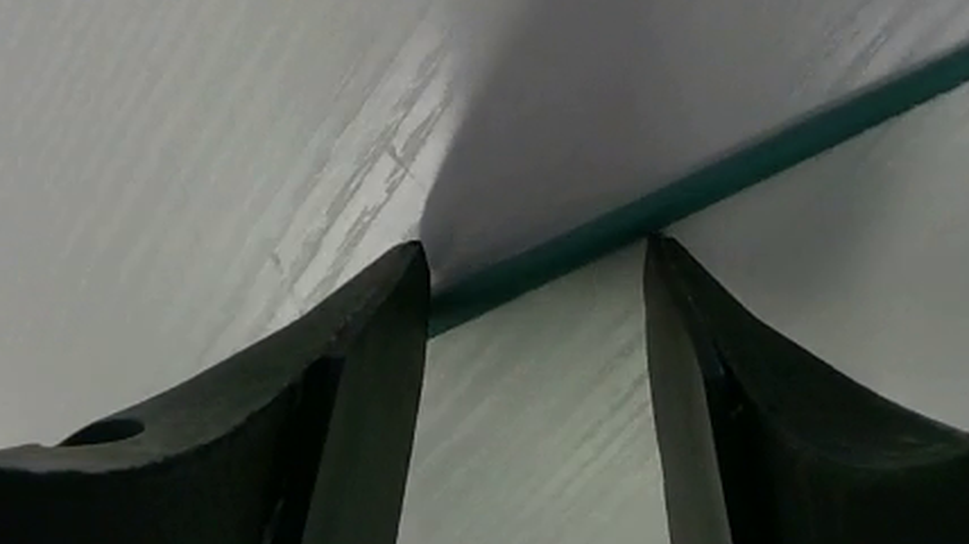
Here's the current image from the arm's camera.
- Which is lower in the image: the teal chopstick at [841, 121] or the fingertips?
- the fingertips
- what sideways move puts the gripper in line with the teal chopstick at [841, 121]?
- right 50 millimeters
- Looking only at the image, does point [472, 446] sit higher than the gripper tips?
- no
